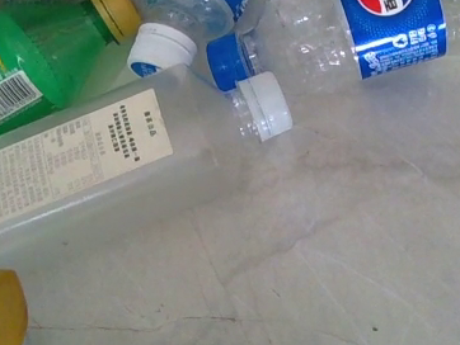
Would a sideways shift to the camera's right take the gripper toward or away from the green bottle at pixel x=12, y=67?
away from
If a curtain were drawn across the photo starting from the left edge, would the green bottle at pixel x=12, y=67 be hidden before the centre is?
yes
